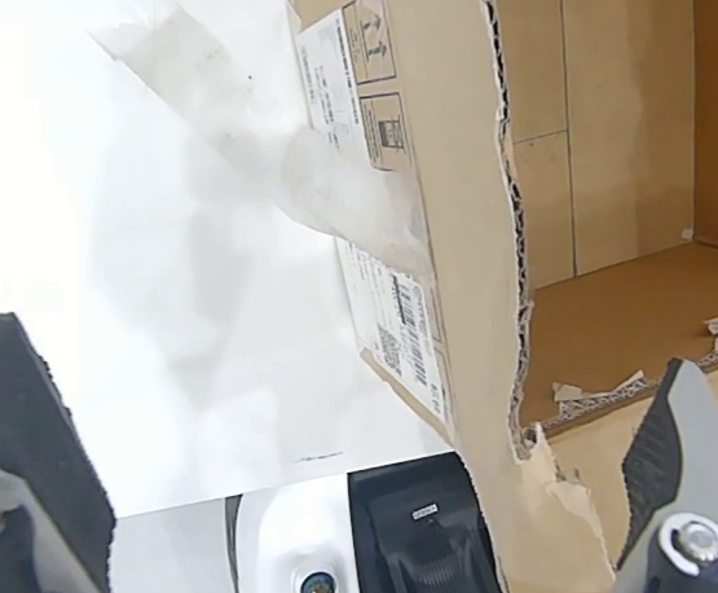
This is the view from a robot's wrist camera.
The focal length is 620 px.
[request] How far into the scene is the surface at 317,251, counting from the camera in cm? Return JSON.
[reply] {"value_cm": 41.4}
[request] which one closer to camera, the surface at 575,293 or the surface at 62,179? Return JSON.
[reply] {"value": "surface at 62,179"}
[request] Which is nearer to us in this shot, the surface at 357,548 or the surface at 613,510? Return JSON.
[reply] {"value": "surface at 613,510"}
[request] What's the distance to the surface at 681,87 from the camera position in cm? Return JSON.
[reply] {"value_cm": 47.1}
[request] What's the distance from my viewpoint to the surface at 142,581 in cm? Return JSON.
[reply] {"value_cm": 109.5}
